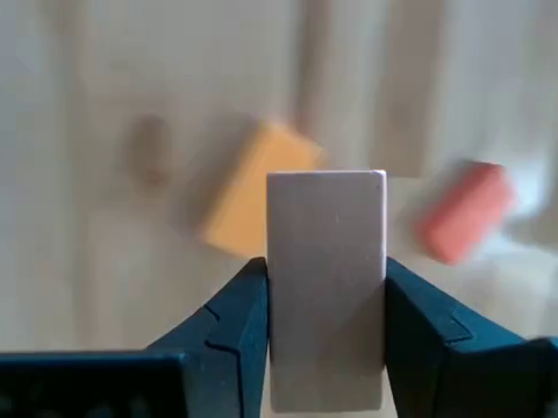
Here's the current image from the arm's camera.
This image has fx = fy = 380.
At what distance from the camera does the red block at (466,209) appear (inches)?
about 8.5 inches
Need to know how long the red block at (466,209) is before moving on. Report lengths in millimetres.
about 66 millimetres
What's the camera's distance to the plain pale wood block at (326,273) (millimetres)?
about 90 millimetres
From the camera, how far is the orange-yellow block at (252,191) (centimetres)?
about 16.9 centimetres
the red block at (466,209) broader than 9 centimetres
no
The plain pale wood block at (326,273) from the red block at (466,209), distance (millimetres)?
about 159 millimetres
